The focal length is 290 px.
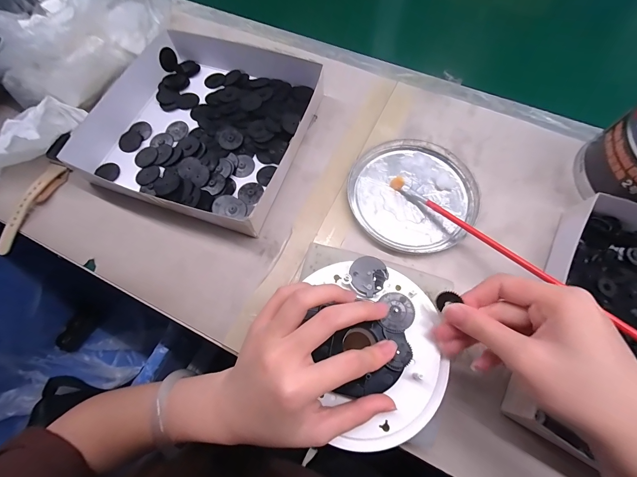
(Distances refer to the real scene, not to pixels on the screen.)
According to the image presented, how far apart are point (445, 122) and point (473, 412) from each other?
29.3 cm

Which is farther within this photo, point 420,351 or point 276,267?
point 276,267

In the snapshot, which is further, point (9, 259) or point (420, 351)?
point (9, 259)

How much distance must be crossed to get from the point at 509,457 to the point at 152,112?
484 millimetres

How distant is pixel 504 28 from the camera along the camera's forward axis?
634 millimetres

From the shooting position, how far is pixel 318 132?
0.334m

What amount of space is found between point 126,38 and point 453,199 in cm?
41.0

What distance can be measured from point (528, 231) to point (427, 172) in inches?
4.44

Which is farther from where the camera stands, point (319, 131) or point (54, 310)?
point (54, 310)

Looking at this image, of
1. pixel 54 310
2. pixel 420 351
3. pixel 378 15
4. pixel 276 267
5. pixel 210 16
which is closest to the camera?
pixel 420 351

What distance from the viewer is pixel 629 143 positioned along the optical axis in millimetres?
251

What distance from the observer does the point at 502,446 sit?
0.224 metres

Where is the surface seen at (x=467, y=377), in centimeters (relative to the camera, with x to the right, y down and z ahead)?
(12.2, 11.4, 24.0)

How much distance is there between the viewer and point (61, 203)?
313mm

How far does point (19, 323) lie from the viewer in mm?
581

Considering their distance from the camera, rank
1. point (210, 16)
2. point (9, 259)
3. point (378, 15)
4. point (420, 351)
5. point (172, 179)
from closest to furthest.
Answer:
point (420, 351) → point (172, 179) → point (210, 16) → point (9, 259) → point (378, 15)

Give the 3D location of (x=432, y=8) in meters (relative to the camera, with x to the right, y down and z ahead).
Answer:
(0.267, -0.540, 0.682)

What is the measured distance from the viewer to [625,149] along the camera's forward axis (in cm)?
25.5

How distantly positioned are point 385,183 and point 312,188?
78mm

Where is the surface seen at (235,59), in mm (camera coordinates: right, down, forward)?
(-103, -223, 362)

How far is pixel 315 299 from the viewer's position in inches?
7.00

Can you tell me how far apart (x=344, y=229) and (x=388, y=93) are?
0.189 m

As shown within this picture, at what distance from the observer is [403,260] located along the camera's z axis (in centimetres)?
28.0
